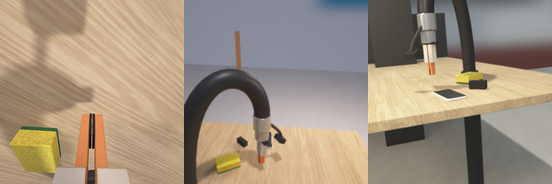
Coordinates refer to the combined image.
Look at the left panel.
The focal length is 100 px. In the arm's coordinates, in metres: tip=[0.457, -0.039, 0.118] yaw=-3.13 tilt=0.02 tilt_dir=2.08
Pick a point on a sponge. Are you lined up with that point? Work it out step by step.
Sponge: pixel (37, 149)
Going straight down, the gripper lands at: (92, 96)
Gap right in the image ≈ -0.090 m
Gap up in the image ≈ -0.081 m
Image right, in the arm's axes = (cos(yaw), sin(yaw)) = (cos(-3.13), sin(-3.13)) = (-1.000, -0.012)
Image up, in the arm's axes = (-sin(yaw), cos(yaw)) = (0.012, -1.000)
Move = gap right × image right + gap up × image up = -0.090 × (-1.000, -0.012) + (-0.081) × (0.012, -1.000) = (0.089, 0.082) m
New position = tip + move = (0.457, -0.039) + (0.089, 0.082) = (0.546, 0.043) m
Distance to move = √(0.089² + 0.082²) = 0.121 m
Lined up (within 0.02 m)? 0.121 ≥ 0.02, so no
